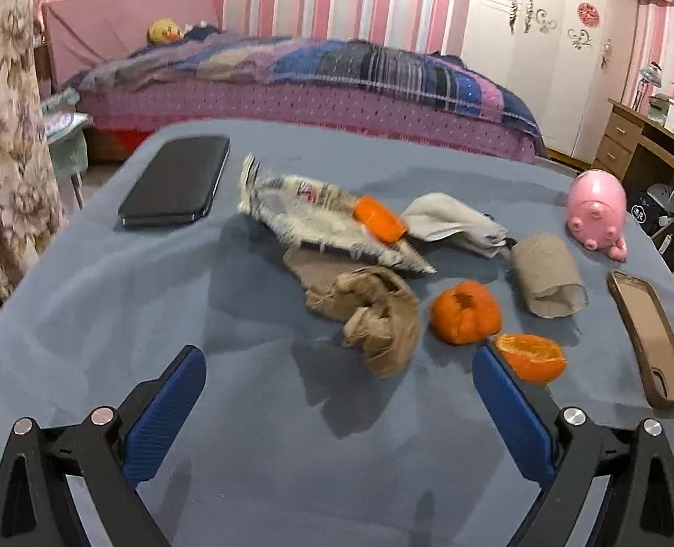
Q1. i need the depth for the orange cap at pixel (380, 218)
Give it in centimeters. Leave out the unit.
A1. 23.2

Q2. Guess how far the cardboard tube at pixel (546, 274) is from the lens. Give it in centimeters. Leave out the unit.
A2. 18.9

Q3. Is the crumpled white tissue at pixel (453, 224) less than 44 cm from the camera?
A3. Yes

Q4. camera to the torn silver wrapper at pixel (315, 221) distance pls
Give it in centimeters. Leave out the unit.
A4. 18.9

Q5. distance camera the blue-grey table at pixel (283, 449)
Give it in centimeters. Leave out the unit.
A5. 12.8

